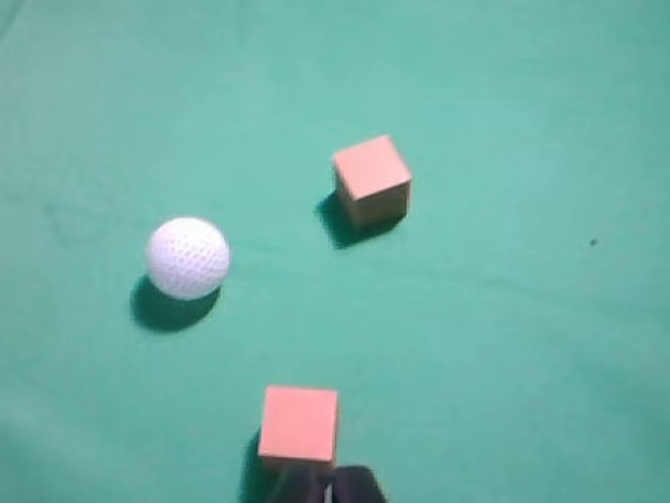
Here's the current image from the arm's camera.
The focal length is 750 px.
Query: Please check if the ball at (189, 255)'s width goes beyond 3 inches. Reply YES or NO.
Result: NO
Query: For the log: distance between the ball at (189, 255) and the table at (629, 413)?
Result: 21.2 centimetres
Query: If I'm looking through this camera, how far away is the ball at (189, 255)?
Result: 34.4 centimetres
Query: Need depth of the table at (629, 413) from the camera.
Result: 33.8 centimetres
